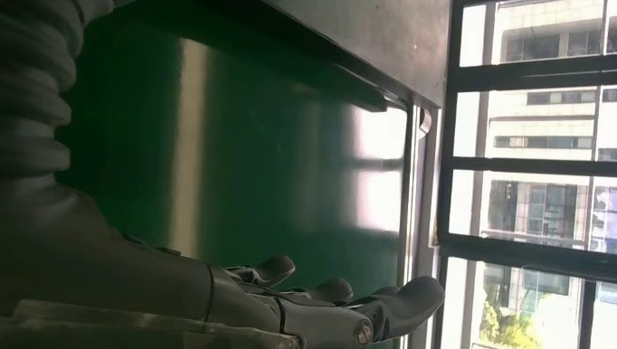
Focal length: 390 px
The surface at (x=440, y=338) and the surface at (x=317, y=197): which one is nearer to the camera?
It's the surface at (x=317, y=197).
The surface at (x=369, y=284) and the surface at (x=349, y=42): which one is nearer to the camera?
It's the surface at (x=349, y=42).
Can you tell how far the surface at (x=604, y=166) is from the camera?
2.31 m from the camera.
